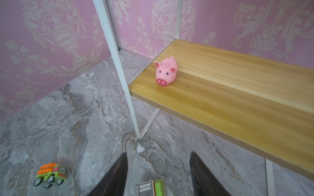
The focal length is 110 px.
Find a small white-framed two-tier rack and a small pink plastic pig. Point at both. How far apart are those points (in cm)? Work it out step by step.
Small white-framed two-tier rack: at (221, 94), depth ≈ 15.9 cm
Small pink plastic pig: at (166, 72), depth ≈ 15.8 cm
Difference in the image plane ≈ 8.5 cm
Depth difference = 15.9 - 15.8 = 0.1 cm
Total distance = √(difference in the image plane² + depth difference²) = √(8.5² + 0.1²) = 8.5 cm
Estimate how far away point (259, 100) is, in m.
0.15
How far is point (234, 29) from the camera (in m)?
0.32
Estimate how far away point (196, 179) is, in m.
0.08
